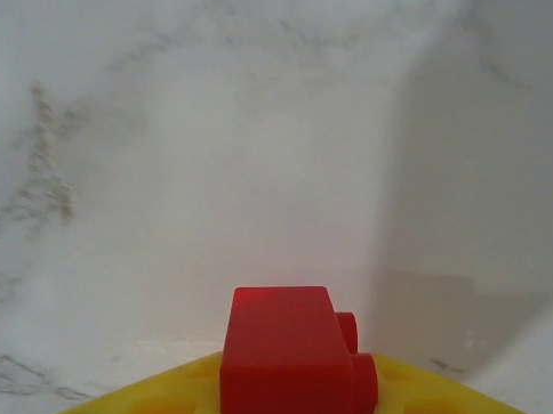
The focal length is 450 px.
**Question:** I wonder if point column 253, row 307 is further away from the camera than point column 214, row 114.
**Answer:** No.

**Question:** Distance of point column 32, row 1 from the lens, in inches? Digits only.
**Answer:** 4.3

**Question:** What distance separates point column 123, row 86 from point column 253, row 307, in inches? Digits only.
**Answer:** 2.5

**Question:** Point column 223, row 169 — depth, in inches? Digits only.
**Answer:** 4.2

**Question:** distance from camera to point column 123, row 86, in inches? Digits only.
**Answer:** 4.3

